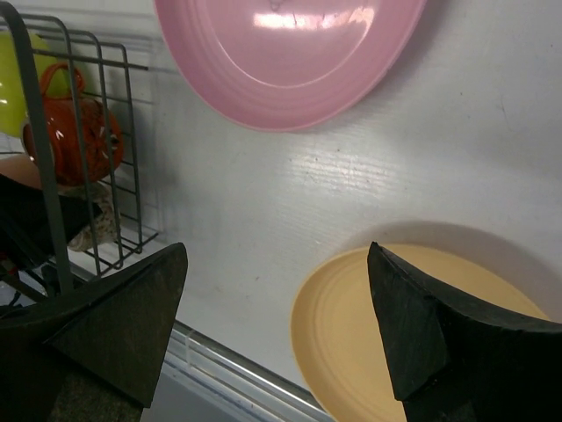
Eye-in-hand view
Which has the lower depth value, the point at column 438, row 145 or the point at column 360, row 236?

the point at column 438, row 145

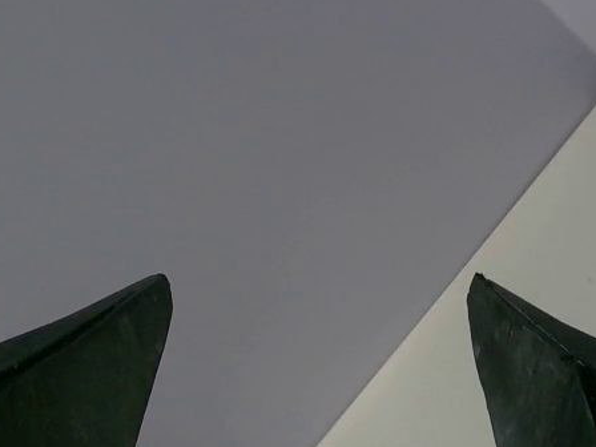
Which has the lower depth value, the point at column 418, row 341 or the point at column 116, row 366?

the point at column 116, row 366

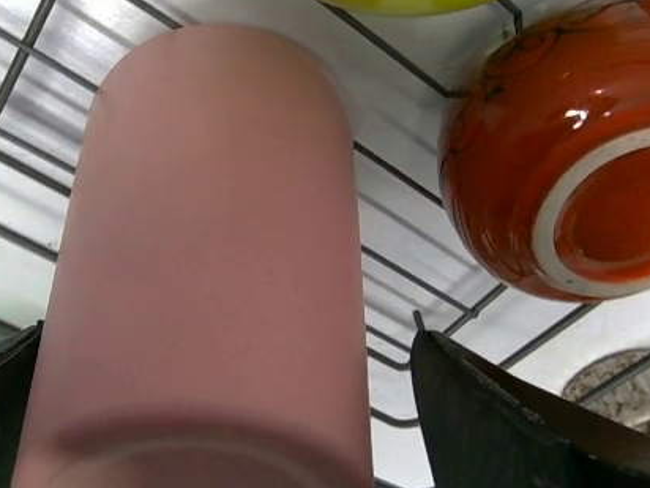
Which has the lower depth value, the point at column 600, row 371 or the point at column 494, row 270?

the point at column 494, row 270

